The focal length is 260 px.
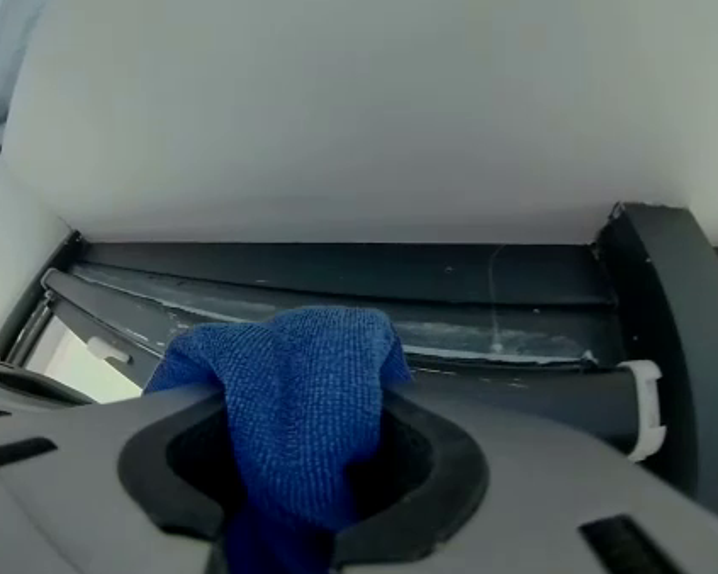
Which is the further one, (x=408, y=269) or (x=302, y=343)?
(x=408, y=269)

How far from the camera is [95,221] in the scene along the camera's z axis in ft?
0.971

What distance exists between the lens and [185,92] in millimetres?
111

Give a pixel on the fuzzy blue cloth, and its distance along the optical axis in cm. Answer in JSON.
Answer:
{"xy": [297, 394], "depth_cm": 7.3}

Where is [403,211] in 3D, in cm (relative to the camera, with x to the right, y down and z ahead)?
(3.3, -5.3, 18.1)

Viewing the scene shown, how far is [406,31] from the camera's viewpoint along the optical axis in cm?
8.2

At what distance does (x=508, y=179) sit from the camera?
142mm

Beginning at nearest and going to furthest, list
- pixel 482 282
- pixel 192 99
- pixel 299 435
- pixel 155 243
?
pixel 299 435
pixel 192 99
pixel 482 282
pixel 155 243

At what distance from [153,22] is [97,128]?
14.6 cm

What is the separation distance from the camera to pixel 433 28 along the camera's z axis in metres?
0.079

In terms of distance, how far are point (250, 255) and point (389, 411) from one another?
8.22 inches

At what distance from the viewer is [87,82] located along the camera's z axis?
9.0cm

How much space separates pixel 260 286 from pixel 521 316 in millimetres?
201

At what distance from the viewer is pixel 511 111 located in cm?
10.7

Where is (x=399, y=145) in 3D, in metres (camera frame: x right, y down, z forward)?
(0.026, -0.081, 0.136)

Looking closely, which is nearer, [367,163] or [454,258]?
[367,163]

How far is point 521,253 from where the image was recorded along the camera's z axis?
0.182 m

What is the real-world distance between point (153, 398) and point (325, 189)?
0.160 m
